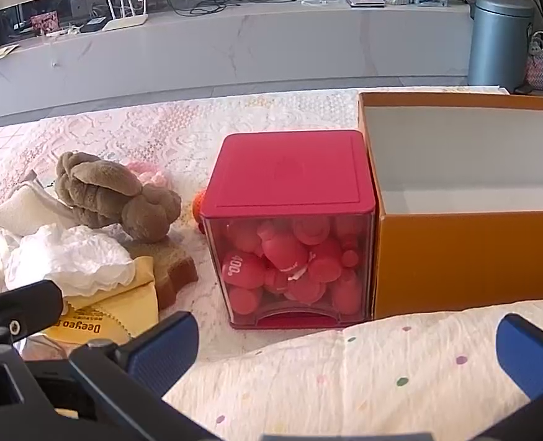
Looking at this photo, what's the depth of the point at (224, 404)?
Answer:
roughly 225 mm
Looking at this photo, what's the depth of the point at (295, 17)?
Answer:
roughly 1705 mm
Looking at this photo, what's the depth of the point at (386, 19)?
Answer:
roughly 1690 mm
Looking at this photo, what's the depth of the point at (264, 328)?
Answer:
roughly 365 mm
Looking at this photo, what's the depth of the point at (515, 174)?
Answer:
roughly 476 mm
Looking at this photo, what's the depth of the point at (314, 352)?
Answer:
roughly 239 mm
